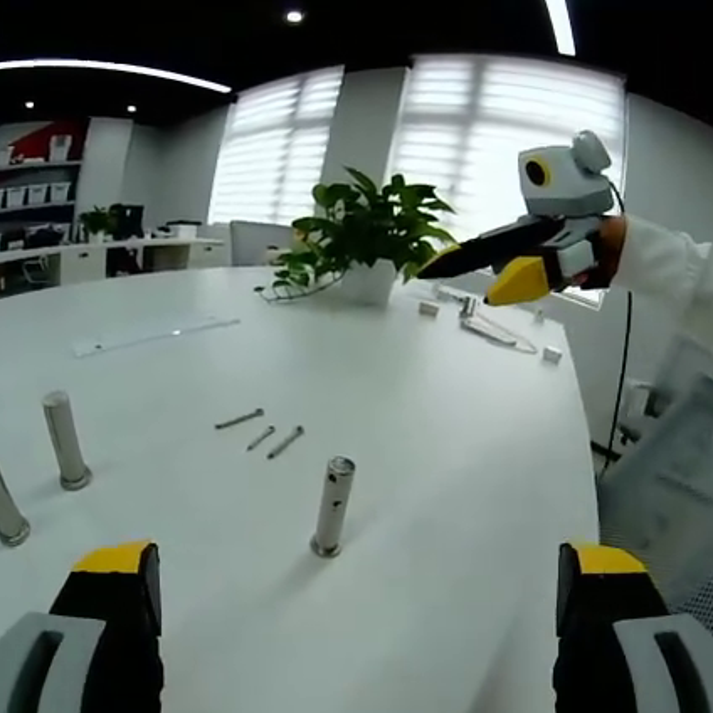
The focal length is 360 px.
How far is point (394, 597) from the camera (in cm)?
17.2
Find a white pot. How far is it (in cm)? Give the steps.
Location: (365, 285)
Edge pixels: (340, 282), (392, 282)
Span in pixels = 392 - 340 = 52 px
True span ≈ 13.2 cm
Depth = focal length × true span / span in pixels = 360 × 13.2 / 52 = 91.4 cm
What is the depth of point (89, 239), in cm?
225.7
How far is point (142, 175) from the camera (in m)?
3.79
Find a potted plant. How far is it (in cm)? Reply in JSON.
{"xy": [372, 234], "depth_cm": 78.8}
